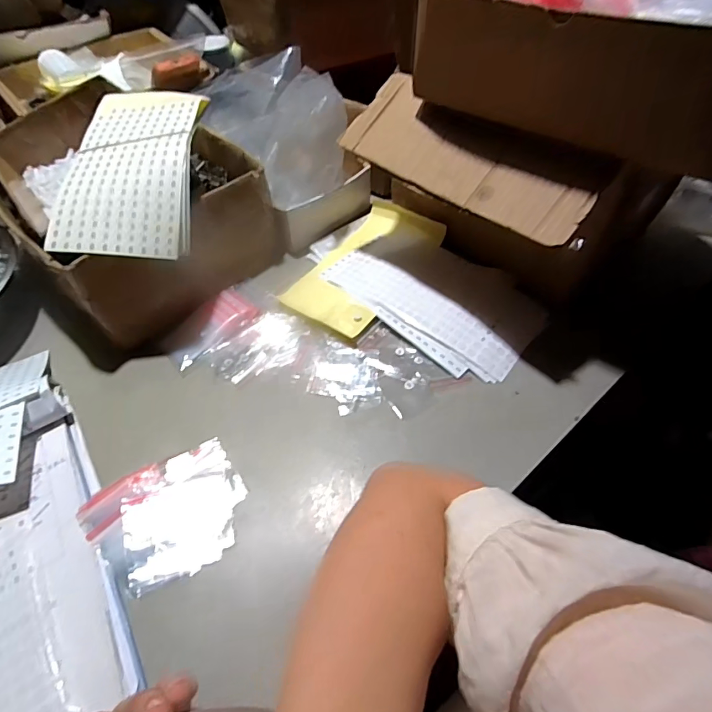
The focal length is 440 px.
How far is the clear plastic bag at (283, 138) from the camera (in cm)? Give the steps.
Edge pixels: (235, 67), (341, 185)
Actual size ≈ 21.8 cm
Apparent size = √((341 - 235)² + (185 - 67)²) = 159 px
Distance = focal length · actual size / apparent size = 440 · 21.8 / 159 = 60.3 cm
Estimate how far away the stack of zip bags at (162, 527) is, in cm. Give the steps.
Edge pixels: (92, 544), (241, 477)
Actual size ≈ 14.7 cm
Apparent size = √((241 - 92)² + (544 - 477)²) = 163 px
Distance = focal length · actual size / apparent size = 440 · 14.7 / 163 = 39.7 cm
